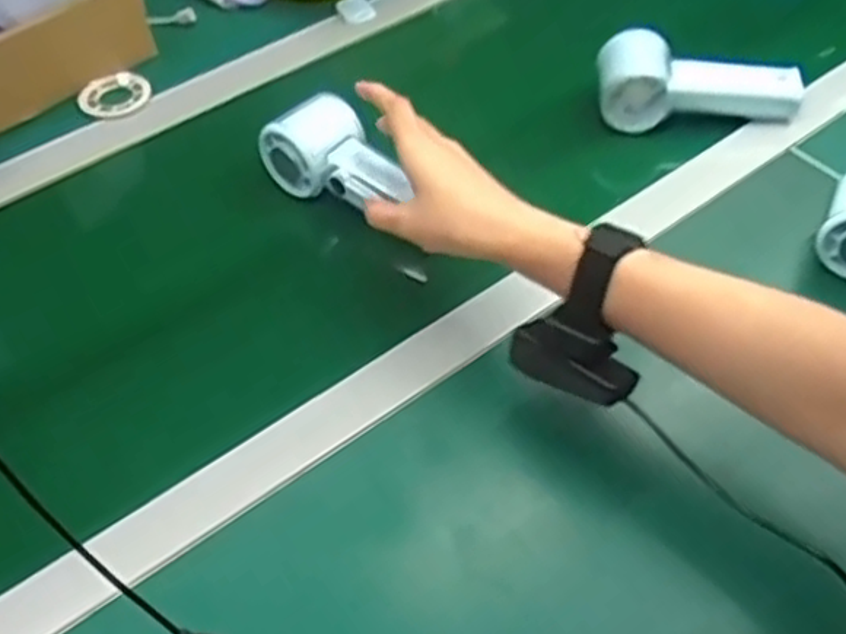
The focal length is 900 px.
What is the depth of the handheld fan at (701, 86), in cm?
69.3
